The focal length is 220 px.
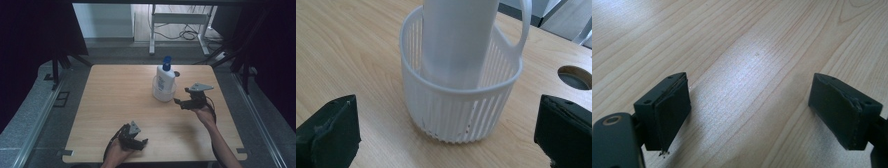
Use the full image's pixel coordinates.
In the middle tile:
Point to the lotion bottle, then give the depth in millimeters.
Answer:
(461, 28), 145 millimeters

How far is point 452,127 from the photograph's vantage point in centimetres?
19.6

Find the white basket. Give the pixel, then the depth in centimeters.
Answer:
[456,108], 17.1 centimeters

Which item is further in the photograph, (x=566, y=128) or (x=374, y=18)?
(x=374, y=18)

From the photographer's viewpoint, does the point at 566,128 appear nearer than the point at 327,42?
Yes

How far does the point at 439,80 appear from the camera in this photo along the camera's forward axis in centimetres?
17.3

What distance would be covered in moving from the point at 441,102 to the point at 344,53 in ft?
0.705

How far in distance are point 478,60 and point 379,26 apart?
0.262 meters

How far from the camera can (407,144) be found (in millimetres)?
220

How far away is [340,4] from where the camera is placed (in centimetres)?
41.8

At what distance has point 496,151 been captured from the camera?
0.732 ft

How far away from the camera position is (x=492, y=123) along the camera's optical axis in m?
0.204

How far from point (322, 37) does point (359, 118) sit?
0.598 ft

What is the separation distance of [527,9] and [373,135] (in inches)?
7.19

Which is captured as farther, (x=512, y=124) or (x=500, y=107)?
(x=512, y=124)

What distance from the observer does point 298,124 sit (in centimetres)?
22.5

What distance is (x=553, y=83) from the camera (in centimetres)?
30.3

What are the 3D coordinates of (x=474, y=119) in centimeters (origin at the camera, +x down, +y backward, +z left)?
(3.0, -18.6, -2.6)

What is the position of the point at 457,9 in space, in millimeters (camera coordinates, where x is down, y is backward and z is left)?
(-46, -138, -8)
